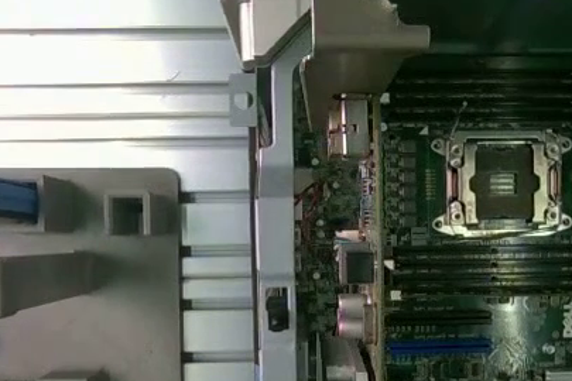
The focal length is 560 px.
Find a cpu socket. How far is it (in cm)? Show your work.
Position in the image: (504, 174)
Edge pixels: (447, 184), (561, 184)
Size in pixels = 561 − 447 = 114 px
True size ≈ 8.3 cm
Depth = focal length × true size / size in pixels = 560 × 8.3 / 114 = 40.8 cm
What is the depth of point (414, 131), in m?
0.394
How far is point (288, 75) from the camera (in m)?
0.258
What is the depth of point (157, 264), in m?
0.407
